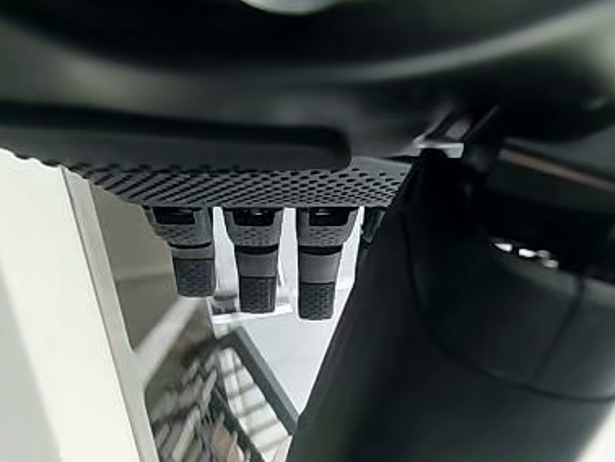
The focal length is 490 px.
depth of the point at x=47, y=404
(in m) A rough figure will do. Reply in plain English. In camera coordinates, the point at x=47, y=404 has a depth of 0.18 m.
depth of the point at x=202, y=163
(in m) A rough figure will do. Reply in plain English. In camera coordinates, the point at x=202, y=163 has a depth of 0.07 m.
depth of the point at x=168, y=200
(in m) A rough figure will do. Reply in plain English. In camera coordinates, the point at x=168, y=200 has a depth of 0.11 m.
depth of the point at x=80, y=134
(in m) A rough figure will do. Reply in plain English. In camera coordinates, the point at x=80, y=134 has a depth of 0.06 m.
